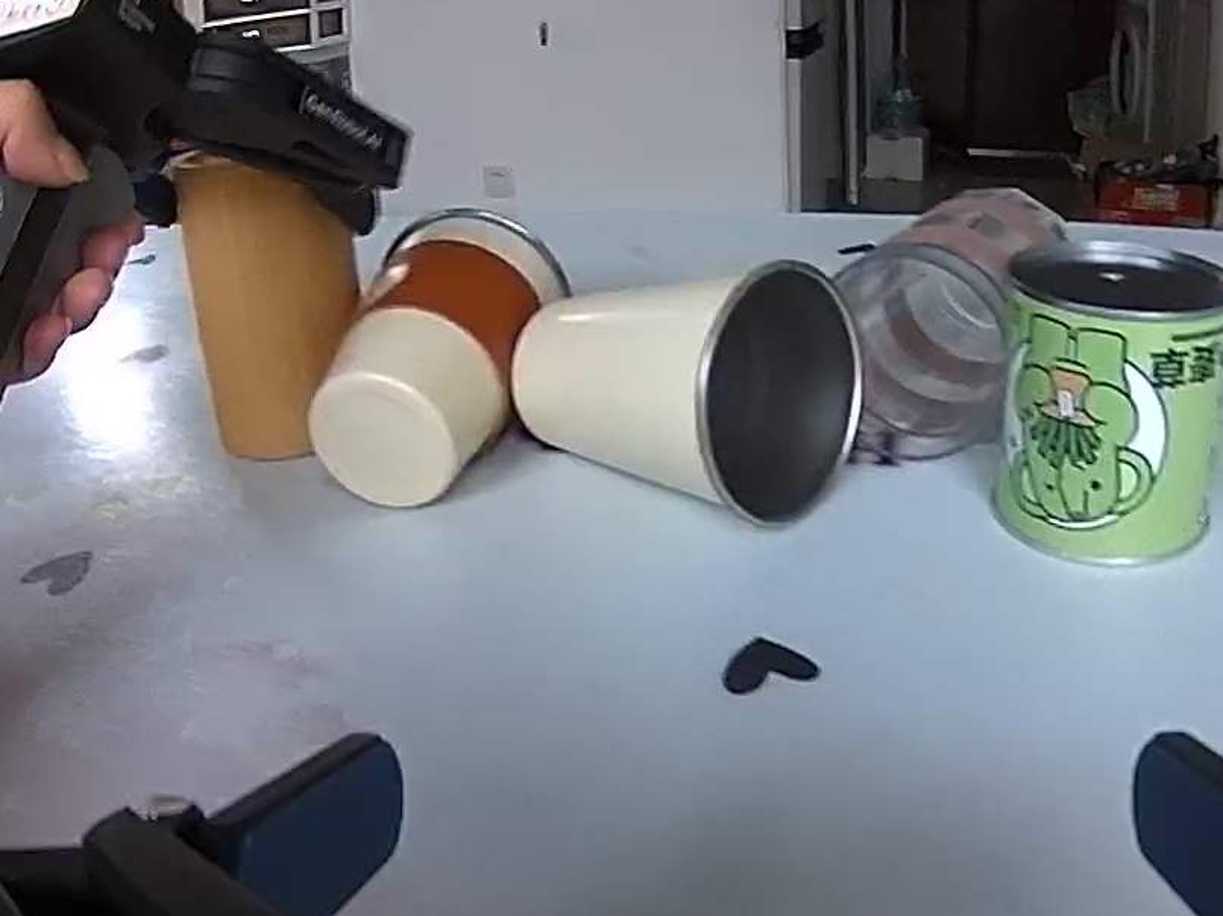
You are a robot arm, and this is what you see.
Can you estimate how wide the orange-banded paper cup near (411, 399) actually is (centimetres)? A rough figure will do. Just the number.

6

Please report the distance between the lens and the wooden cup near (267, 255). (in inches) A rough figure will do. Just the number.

15

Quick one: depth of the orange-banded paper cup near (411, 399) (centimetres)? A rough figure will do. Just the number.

35

